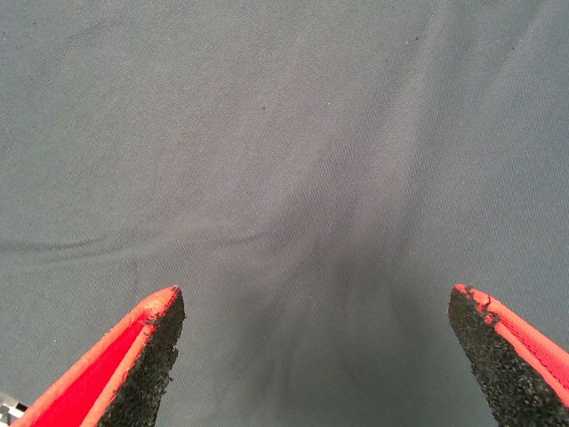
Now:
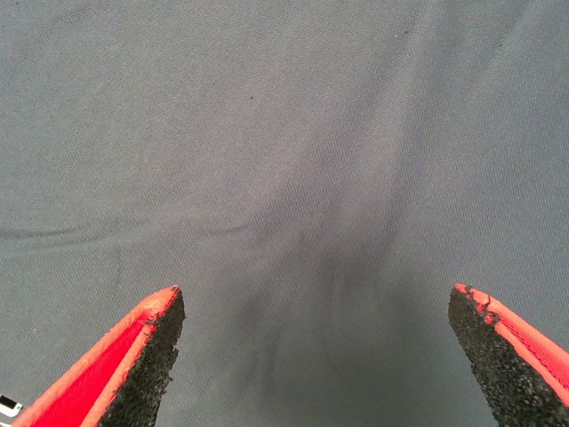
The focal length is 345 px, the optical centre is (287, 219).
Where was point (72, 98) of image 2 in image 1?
[88, 113]
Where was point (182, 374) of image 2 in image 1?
[199, 383]
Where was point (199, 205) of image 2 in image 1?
[213, 215]
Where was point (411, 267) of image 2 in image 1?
[426, 273]
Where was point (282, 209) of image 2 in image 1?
[296, 218]
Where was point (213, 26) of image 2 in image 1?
[224, 38]
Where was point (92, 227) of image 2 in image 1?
[108, 239]
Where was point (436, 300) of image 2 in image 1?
hidden
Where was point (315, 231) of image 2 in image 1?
[329, 239]
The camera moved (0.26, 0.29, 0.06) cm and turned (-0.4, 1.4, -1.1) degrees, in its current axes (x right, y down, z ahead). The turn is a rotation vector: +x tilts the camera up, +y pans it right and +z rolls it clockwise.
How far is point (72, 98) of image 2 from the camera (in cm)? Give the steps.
In image 1: (88, 113)
Lens distortion: small
Without the rotation = (88, 113) rotated by (0.4, -1.4, 1.1) degrees = (78, 105)
Shift in y = 105 - 98 = 7 px, too small to triangulate
Depth ≈ 14.9 cm
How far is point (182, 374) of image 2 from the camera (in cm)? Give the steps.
In image 1: (199, 383)
Lens distortion: small
Without the rotation = (199, 383) rotated by (0.4, -1.4, 1.1) degrees = (187, 379)
Shift in x = 187 - 182 = 5 px, too small to triangulate
Depth ≈ 17.0 cm
